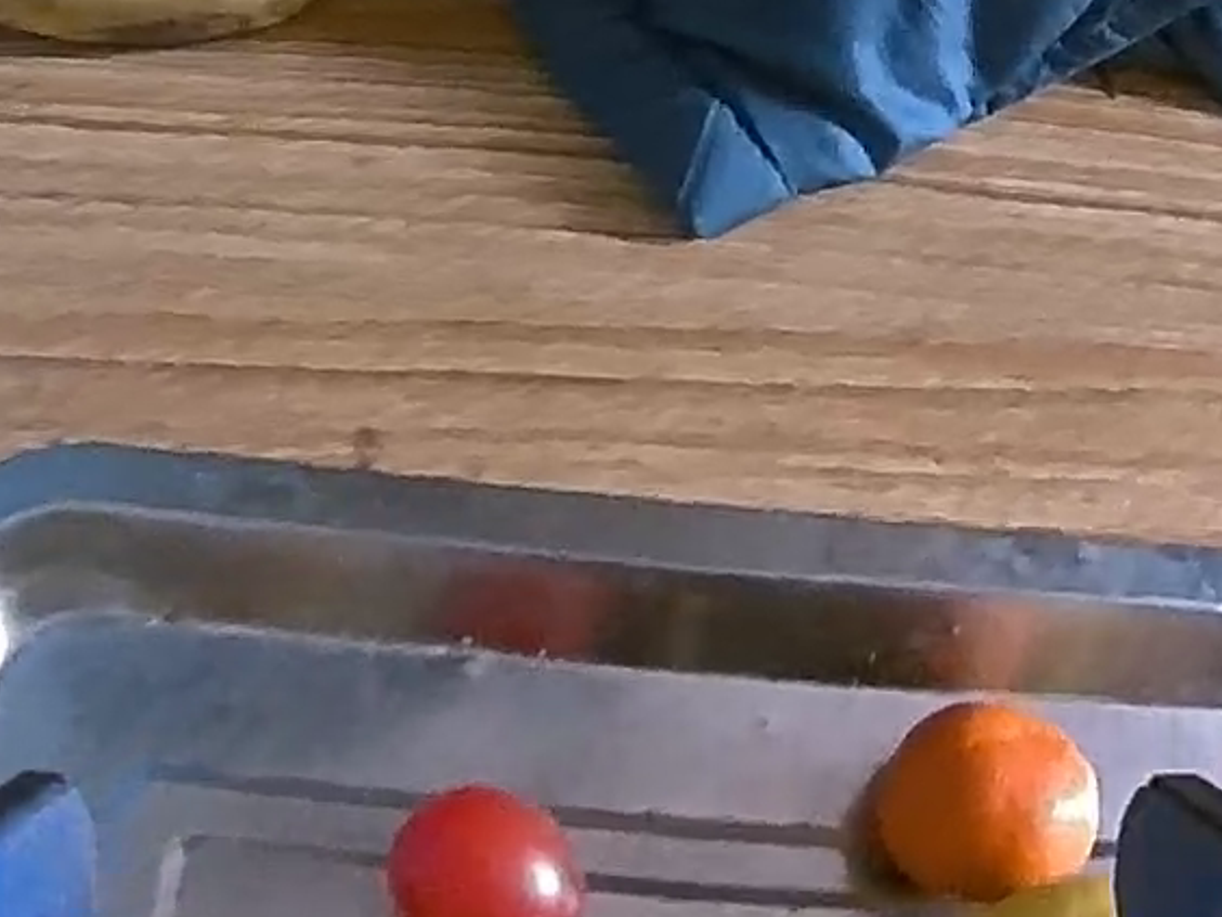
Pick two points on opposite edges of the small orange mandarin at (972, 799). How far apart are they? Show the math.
True size ≈ 3.3 cm
Endpoints: (863, 799), (1099, 799)
Size in pixels = 1099 − 863 = 236 px
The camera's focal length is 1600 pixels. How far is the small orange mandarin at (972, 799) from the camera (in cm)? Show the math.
Depth = focal length × true size / size in pixels = 1600 × 3.3 / 236 = 22.4 cm
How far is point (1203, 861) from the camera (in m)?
0.115
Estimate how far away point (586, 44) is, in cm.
28.7
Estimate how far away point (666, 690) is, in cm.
24.0
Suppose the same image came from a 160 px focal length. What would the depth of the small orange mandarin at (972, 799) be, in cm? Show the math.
Depth = focal length × true size / size in pixels = 160 × 3.3 / 236 = 2.2 cm
